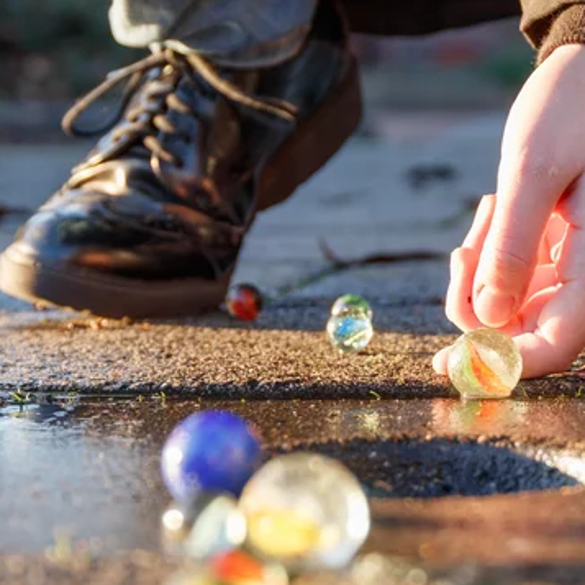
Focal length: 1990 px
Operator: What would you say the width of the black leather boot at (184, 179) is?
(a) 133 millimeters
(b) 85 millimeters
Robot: b
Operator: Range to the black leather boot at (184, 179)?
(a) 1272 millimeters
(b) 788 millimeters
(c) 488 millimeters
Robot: b
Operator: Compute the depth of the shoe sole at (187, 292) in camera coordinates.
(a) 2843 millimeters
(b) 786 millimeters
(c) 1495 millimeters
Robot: b
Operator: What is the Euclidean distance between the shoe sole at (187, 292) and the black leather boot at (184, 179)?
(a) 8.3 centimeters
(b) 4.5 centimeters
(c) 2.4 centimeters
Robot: b
